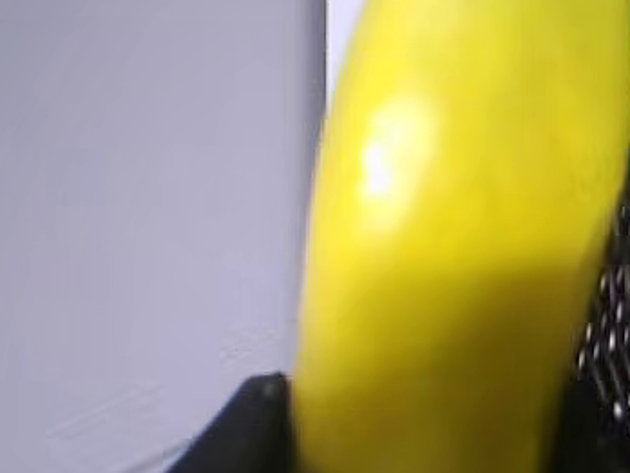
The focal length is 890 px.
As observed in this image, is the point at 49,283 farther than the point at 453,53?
Yes

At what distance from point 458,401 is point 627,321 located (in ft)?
0.541

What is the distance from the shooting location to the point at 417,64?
9.2 centimetres

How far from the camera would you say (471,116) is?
0.093m

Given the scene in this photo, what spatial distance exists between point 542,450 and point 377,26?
0.055 m

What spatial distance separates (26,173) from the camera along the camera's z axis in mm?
424

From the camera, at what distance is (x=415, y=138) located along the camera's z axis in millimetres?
94

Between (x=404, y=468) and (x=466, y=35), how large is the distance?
5.2 cm

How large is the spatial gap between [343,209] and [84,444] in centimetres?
42.7

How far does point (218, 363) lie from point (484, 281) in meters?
0.370

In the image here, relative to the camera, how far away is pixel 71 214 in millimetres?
442

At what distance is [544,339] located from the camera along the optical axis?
103 millimetres

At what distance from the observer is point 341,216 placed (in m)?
0.100

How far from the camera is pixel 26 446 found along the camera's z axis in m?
0.475

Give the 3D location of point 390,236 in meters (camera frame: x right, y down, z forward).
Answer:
(0.008, 0.000, 0.098)

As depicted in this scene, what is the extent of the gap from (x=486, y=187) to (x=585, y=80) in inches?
0.61

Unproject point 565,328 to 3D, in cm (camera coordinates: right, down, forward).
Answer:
(3.0, 1.1, 10.3)

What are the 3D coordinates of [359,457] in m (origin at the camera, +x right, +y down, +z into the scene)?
(0.005, 0.026, 0.108)

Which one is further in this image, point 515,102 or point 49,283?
point 49,283

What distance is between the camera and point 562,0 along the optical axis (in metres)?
0.089

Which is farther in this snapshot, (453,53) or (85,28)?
(85,28)
